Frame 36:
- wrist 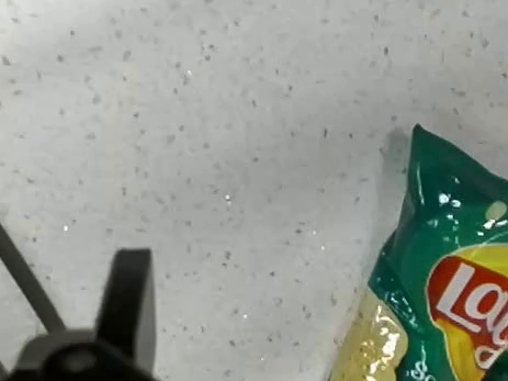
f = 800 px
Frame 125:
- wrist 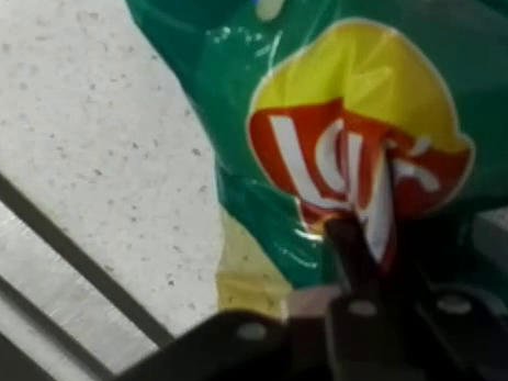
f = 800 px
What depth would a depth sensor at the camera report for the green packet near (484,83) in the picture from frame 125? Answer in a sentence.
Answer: The estimated depth of the green packet near (484,83) in the picture from frame 125 from the camera is 0.142 m.
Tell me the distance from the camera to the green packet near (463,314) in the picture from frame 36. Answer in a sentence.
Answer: The camera sees the green packet near (463,314) in the picture from frame 36 at a depth of 0.304 m.
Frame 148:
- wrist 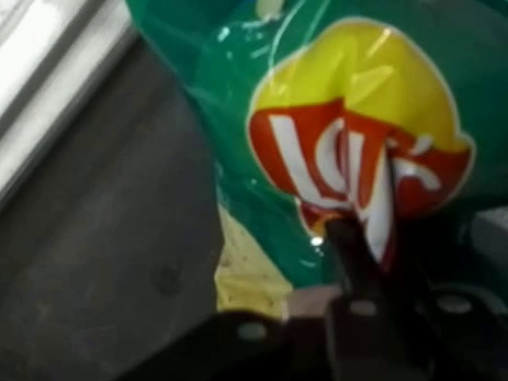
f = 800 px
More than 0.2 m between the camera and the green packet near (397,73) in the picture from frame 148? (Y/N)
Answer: N.
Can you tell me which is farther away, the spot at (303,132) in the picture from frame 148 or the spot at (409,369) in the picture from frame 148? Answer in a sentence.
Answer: Between the spot at (409,369) in the picture from frame 148 and the spot at (303,132) in the picture from frame 148, the one that lies farther from the camera is the spot at (303,132) in the picture from frame 148.
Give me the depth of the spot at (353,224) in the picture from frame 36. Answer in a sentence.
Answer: The z-distance from the camera to the spot at (353,224) in the picture from frame 36 is 0.342 m.
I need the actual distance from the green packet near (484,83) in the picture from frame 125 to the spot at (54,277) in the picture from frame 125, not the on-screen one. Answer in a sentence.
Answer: The 3D distance between the green packet near (484,83) in the picture from frame 125 and the spot at (54,277) in the picture from frame 125 comes to 0.204 m.
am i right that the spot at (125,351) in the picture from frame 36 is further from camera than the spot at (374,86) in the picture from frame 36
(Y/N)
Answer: N.
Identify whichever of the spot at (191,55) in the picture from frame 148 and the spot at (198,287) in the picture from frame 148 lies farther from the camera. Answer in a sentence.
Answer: Between the spot at (191,55) in the picture from frame 148 and the spot at (198,287) in the picture from frame 148, the object deeper in the scene is the spot at (198,287) in the picture from frame 148.
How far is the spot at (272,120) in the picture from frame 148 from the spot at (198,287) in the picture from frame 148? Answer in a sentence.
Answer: The distance of the spot at (272,120) in the picture from frame 148 from the spot at (198,287) in the picture from frame 148 is about 0.370 m.
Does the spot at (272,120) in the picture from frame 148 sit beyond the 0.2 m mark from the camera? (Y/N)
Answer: N.
